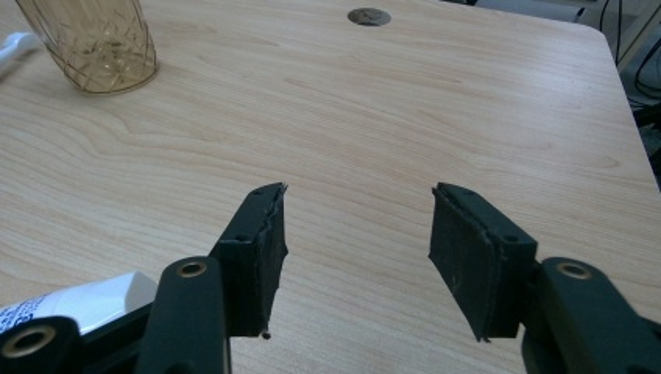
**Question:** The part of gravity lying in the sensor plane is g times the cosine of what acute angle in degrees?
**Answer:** Approx. 49 deg.

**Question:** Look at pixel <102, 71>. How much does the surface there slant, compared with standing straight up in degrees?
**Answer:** Approx. 7 deg.

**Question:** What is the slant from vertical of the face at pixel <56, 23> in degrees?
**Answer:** Approx. 1 deg.

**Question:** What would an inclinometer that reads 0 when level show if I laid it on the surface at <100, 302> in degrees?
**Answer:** Approx. 8 deg.

